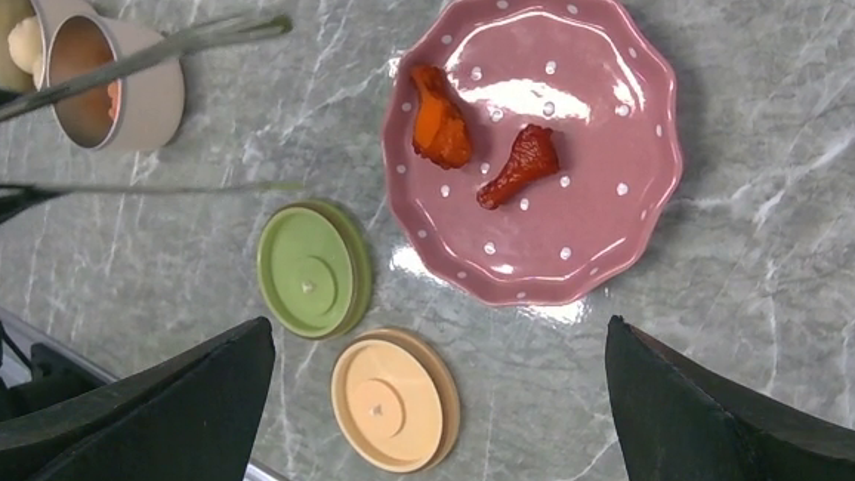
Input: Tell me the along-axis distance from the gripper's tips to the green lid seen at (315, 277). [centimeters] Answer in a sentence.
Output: In the gripper's forward direction, the gap from the tips to the green lid seen at (315, 277) measures 20.4 cm.
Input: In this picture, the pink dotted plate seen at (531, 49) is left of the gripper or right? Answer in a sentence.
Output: Relative to the end effector, the pink dotted plate seen at (531, 49) falls on the right.
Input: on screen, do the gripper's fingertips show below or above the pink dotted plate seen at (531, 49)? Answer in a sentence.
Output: The gripper's fingertips appear below the pink dotted plate seen at (531, 49) in the photo.
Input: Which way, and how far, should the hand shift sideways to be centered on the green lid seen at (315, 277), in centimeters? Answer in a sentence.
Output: The off-center distance of the green lid seen at (315, 277) from the gripper centerline is 10.8 cm left.
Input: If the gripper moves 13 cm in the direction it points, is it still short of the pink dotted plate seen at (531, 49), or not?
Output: Yes
